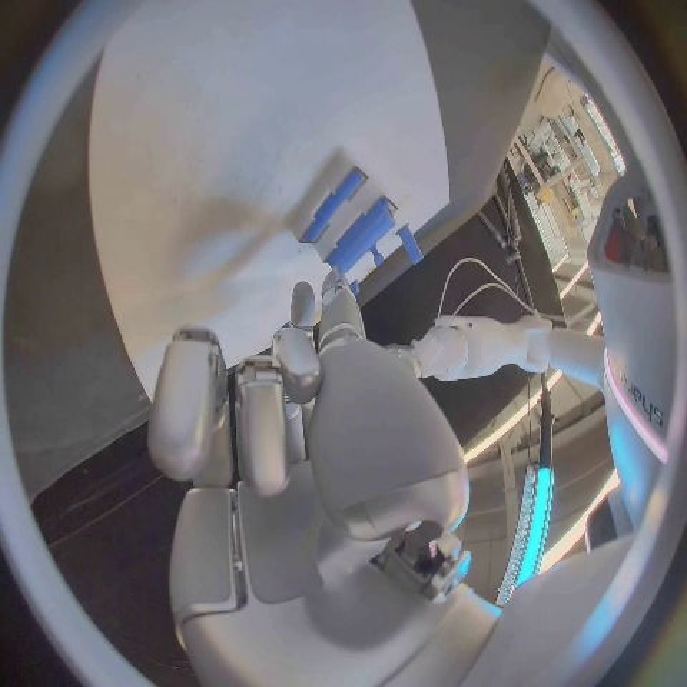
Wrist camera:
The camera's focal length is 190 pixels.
In terms of distance to the camera, which is greater: the spot at pixel [471, 327] or the spot at pixel [231, 239]? Answer: spot at pixel [471, 327]
Tell me the distance from the viewpoint to the spot at pixel [444, 149]. [inches] Answer: 5.0
Between the spot at pixel [474, 216] and the spot at pixel [471, 344], which is further from where the shot was taken? Answer: spot at pixel [474, 216]
Tell me how far into the scene the spot at pixel [452, 232] sits, measured from the camera. [inches] Answer: 23.2
For this image, determine the depth of the spot at pixel [500, 238]. [inches] Answer: 20.3
From the spot at pixel [452, 232], how far is the spot at pixel [474, 216] in inches? Answer: 4.1
Give an estimate of the distance between the spot at pixel [471, 327] and the spot at pixel [500, 238]. [inches] Answer: 18.3
